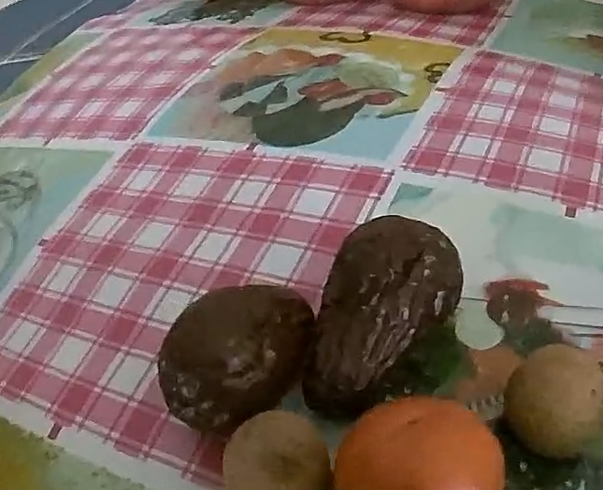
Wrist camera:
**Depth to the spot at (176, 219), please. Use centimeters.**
20.6 cm

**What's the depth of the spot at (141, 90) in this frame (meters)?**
0.285 m

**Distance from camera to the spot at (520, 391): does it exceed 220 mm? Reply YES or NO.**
NO

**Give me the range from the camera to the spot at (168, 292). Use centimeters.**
18.1 cm

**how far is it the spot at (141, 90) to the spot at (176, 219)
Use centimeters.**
11.4 cm

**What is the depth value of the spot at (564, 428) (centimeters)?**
10.9 cm

